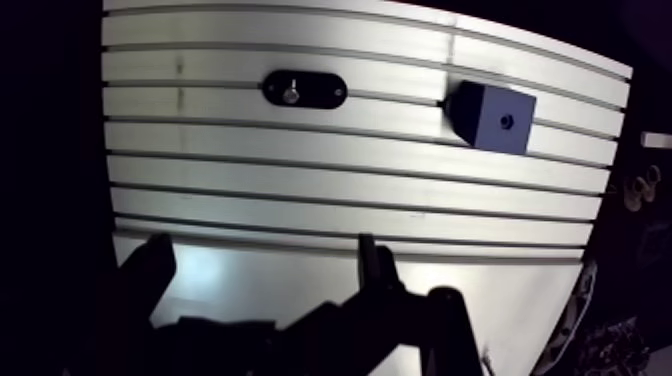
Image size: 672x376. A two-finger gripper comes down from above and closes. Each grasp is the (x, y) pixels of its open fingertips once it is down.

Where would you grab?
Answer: [[293, 67], [293, 115]]

